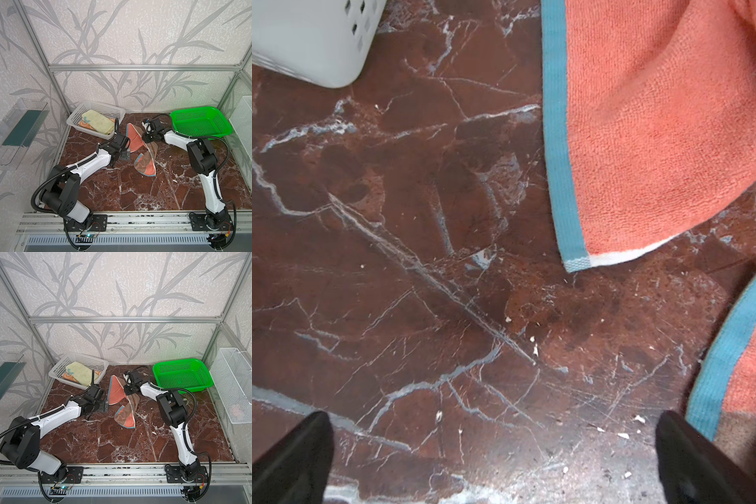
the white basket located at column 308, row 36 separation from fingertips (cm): 15
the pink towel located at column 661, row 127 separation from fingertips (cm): 16
